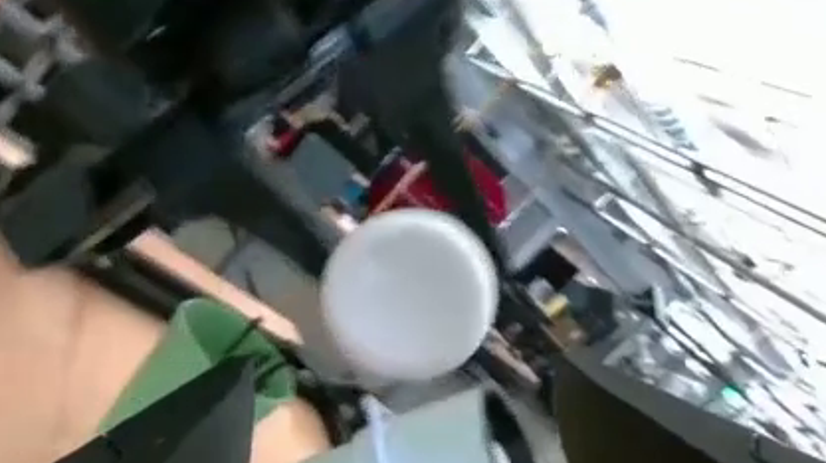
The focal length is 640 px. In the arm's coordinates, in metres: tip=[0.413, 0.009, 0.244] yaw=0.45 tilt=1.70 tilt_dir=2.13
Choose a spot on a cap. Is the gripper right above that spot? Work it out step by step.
Cap: at (405, 297)
Going straight down, the gripper lands: below the picture
Offset right in the picture: about -0.007 m
Offset up in the picture: about 0.010 m
Picture right, in the arm's axes = (cos(yaw), sin(yaw)) = (cos(0.45), sin(0.45)) = (0.900, 0.435)
Picture up, in the arm's axes = (-sin(yaw), cos(yaw)) = (-0.435, 0.900)
Move = offset right * picture right + offset up * picture up = -0.007 * (0.900, 0.435) + 0.010 * (-0.435, 0.900) = (-0.011, 0.006) m
Target = tip + move = (0.413, 0.009) + (-0.011, 0.006) = (0.402, 0.015) m
Length of the move = sqrt((-0.011)^2 + 0.006^2) = 0.013 m
Lined up (within 0.02 m)? 0.013 < 0.02, so yes
